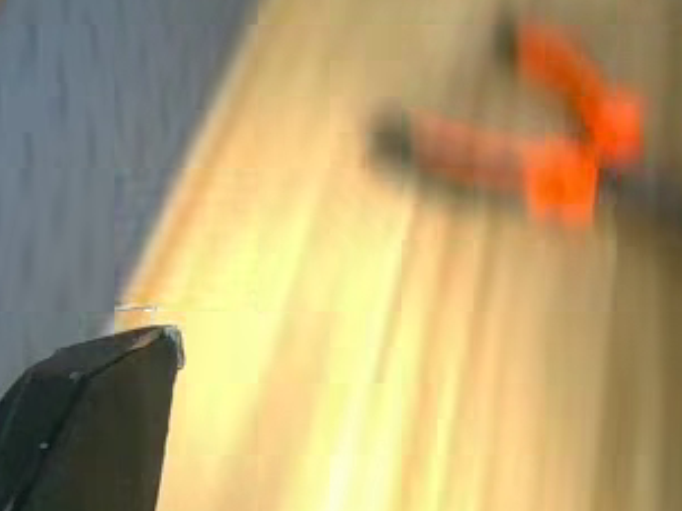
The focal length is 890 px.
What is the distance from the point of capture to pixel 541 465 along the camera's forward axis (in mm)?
277

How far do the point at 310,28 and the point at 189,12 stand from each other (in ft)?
0.215

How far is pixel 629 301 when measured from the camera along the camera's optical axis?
305 millimetres

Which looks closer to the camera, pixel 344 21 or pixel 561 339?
pixel 561 339

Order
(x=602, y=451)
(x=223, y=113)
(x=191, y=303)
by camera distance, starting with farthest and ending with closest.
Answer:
1. (x=223, y=113)
2. (x=191, y=303)
3. (x=602, y=451)

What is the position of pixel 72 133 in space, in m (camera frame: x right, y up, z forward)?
(-0.086, 0.039, 0.294)

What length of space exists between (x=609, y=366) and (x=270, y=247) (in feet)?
0.430

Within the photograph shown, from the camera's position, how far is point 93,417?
80 millimetres

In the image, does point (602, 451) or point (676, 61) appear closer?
point (602, 451)

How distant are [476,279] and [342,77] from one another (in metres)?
0.118

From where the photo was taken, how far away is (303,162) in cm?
35.9

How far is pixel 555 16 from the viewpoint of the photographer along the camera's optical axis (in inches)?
15.42

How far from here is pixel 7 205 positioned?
267mm

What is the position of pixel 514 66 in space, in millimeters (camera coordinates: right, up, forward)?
(74, 81, 376)

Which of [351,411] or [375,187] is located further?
[375,187]

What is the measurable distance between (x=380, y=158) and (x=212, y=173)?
0.068 m

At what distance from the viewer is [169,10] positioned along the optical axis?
1.130 feet

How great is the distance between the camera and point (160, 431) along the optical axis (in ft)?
0.334

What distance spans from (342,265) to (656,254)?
11.4cm

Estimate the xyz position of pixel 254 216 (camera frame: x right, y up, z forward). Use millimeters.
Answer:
(-33, 15, 347)

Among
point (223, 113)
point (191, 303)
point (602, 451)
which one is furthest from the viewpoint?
point (223, 113)

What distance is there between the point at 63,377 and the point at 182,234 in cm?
26.9

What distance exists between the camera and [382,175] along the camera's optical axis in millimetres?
350
